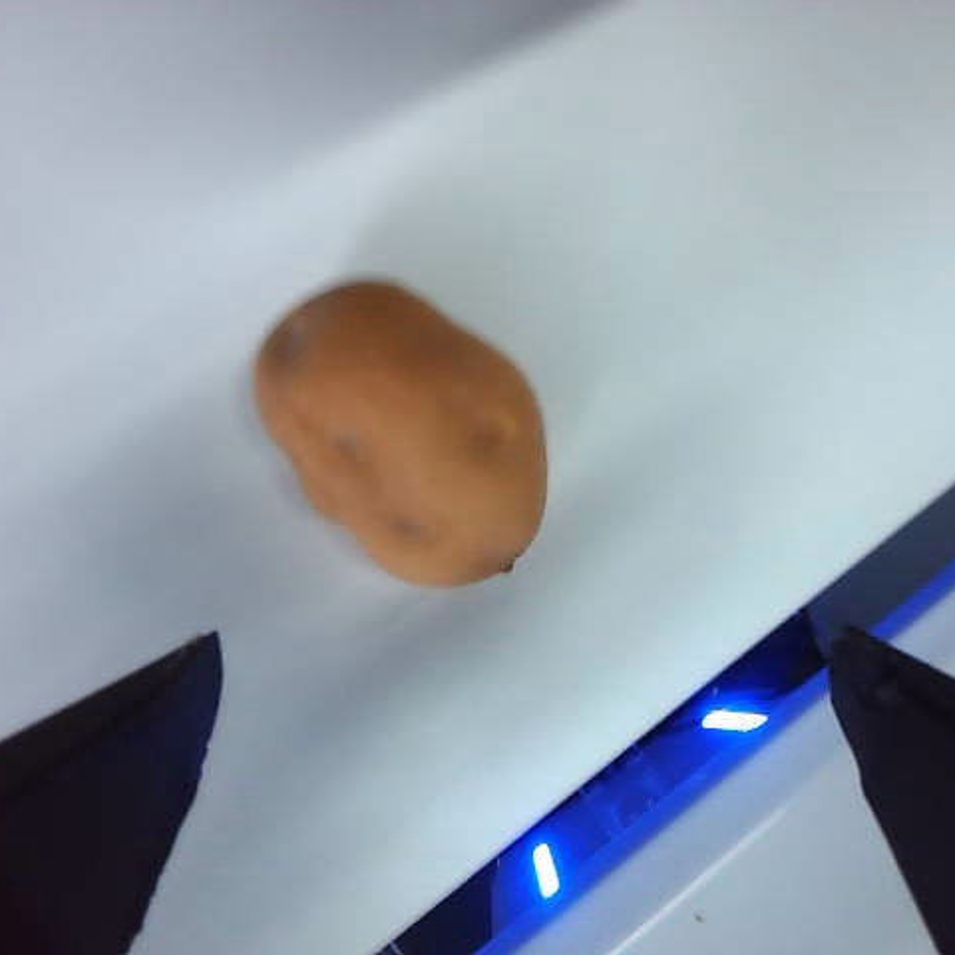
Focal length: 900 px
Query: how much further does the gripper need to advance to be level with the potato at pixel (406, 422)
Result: To be level with the potato at pixel (406, 422), the gripper must still advance 9.3 centimetres.
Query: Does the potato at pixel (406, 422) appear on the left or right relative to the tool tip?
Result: To line up with the potato at pixel (406, 422), the gripper must shift left.
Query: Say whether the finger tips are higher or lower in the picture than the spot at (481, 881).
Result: The finger tips are higher in the picture.
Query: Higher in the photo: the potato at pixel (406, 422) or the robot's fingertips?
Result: The potato at pixel (406, 422) is higher in the photo.
